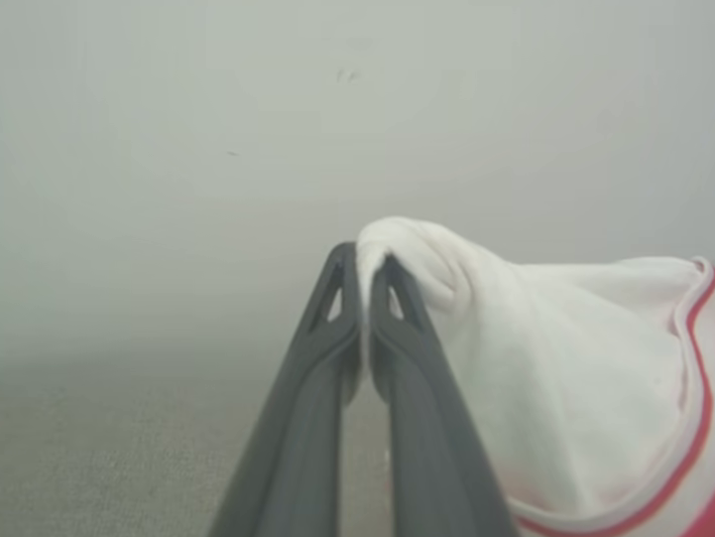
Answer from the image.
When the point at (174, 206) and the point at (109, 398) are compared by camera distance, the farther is the point at (174, 206).
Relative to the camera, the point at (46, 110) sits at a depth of 47.1cm.
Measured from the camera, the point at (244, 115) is 48.3cm away.
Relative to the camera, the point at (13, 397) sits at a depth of 40.2cm.
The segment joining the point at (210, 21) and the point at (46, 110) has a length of 18.6cm.
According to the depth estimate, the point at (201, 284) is 57.7cm from the camera.
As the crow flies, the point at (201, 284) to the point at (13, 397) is 21.5cm.
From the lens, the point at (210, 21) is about 43.8cm away.
